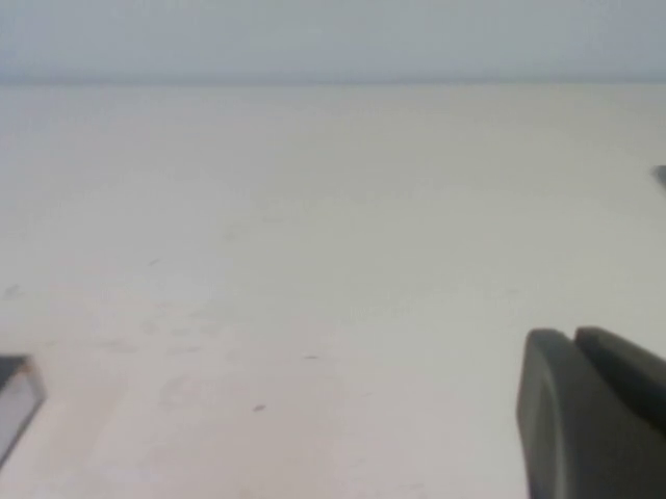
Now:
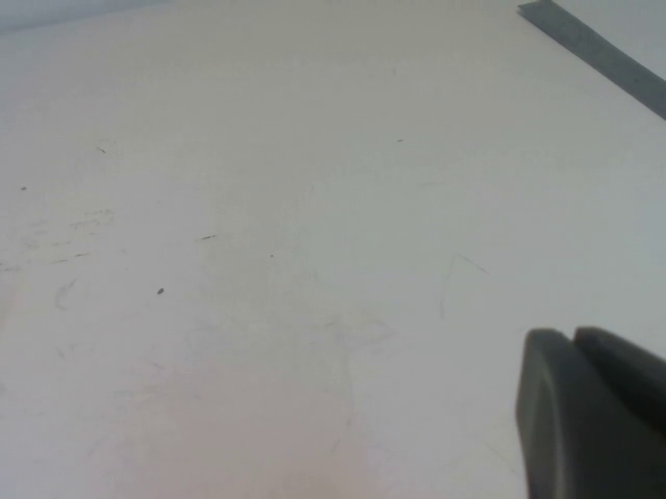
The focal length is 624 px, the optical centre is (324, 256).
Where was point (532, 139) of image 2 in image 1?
[634, 326]
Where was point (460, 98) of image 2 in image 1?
[564, 264]
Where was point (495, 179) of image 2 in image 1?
hidden
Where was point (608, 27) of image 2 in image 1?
out of view
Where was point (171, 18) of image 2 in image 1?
[293, 124]
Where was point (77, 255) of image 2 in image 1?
[183, 360]
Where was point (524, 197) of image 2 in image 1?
hidden
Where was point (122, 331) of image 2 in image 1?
[216, 454]
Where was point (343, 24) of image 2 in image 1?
[455, 160]
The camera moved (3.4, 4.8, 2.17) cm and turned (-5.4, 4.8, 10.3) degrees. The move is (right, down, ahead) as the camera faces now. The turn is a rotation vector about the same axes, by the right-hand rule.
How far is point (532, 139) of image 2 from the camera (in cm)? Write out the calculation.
Same point in image 1: (634, 326)
Lens distortion: small
With the camera's turn undone = (634, 326) rotated by (5.4, -4.8, -10.3) degrees = (573, 216)
Disparity in y = 216 - 139 = 77 px
Pixels from centre = 216 - 256 = -40 px
Depth = (focal length * move down - pixels from centre * move ahead) / disparity = (624 * 4.8 - (-40) * 2.17) / 77 = (2995.2 - (-86.8)) / 77 = 3082 / 77 = 40.0 cm
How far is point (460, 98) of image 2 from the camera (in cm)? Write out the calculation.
Same point in image 1: (564, 264)
Lens distortion: small
With the camera's turn undone = (564, 264) rotated by (5.4, -4.8, -10.3) degrees = (500, 168)
Disparity in y = 168 - 98 = 70 px
Pixels from centre = 168 - 256 = -88 px
Depth = (focal length * move down - pixels from centre * move ahead) / disparity = (624 * 4.8 - (-88) * 2.17) / 70 = (2995.2 - (-190.96)) / 70 = 3186.16 / 70 = 45.5 cm
